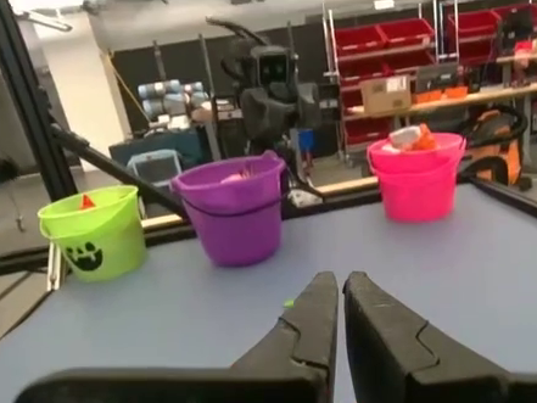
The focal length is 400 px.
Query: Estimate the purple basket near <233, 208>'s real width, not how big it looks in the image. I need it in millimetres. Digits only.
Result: 128
